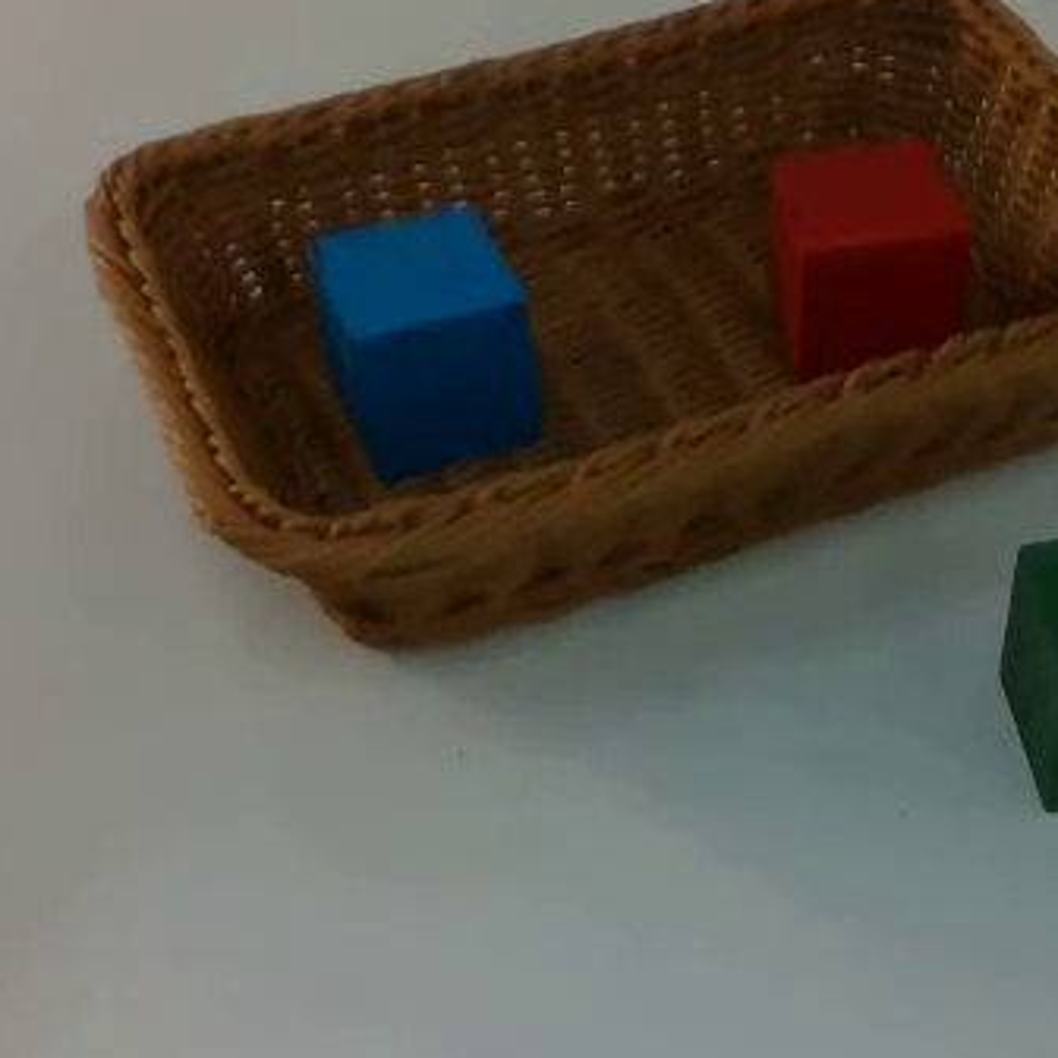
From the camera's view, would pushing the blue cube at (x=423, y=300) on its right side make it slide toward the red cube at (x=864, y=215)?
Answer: no
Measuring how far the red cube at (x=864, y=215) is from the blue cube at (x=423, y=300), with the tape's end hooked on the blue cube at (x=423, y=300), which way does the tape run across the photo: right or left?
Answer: right
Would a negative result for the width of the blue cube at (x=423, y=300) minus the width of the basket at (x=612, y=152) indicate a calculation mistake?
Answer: no
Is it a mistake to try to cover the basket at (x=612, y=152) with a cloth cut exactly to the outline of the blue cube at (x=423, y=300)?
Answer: yes
